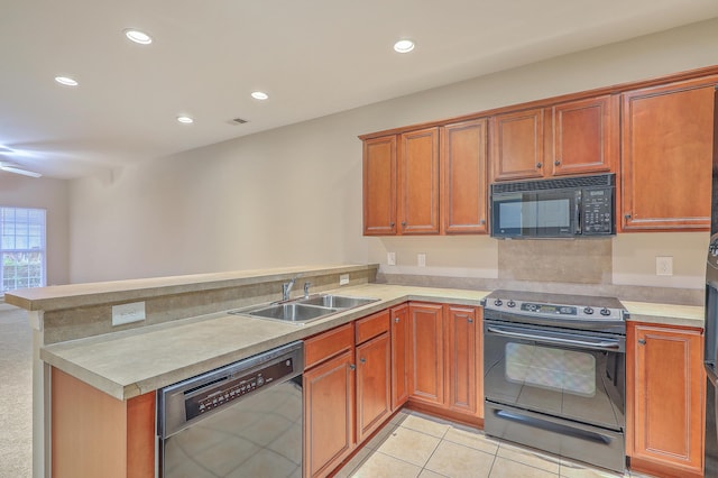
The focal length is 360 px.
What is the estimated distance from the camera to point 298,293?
2723mm

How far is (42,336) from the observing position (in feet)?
4.80

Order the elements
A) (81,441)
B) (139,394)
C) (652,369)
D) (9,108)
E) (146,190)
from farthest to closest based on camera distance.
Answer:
1. (146,190)
2. (9,108)
3. (652,369)
4. (81,441)
5. (139,394)

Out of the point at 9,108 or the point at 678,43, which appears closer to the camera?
the point at 678,43

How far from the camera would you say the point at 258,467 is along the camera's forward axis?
153 centimetres

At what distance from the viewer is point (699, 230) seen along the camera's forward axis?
208cm

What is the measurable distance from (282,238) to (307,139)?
1208 millimetres

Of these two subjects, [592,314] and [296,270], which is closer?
[592,314]

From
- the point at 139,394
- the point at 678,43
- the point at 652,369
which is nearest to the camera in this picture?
the point at 139,394

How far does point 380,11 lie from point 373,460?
109 inches

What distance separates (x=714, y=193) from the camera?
1549 mm

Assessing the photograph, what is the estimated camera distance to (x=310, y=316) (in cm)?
251

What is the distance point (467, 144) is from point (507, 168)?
37 cm

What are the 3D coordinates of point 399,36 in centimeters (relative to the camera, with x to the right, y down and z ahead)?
(28, -139, 247)

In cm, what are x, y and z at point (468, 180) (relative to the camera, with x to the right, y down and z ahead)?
(85, -46, 280)

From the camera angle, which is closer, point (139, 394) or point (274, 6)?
point (139, 394)

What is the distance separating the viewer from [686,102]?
2.11m

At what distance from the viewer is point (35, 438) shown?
4.97 feet

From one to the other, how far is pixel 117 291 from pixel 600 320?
2570 millimetres

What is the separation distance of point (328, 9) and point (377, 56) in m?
0.64

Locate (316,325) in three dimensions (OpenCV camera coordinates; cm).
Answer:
(-22, 45, 187)

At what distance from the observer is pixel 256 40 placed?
8.25ft

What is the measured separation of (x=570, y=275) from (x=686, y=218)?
787 millimetres
